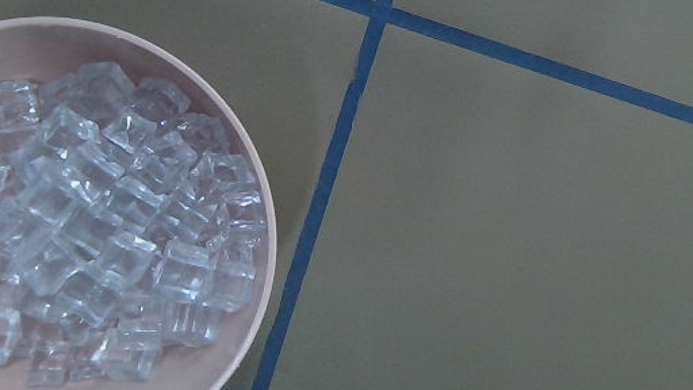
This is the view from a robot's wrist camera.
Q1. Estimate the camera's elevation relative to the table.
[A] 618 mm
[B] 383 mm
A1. B

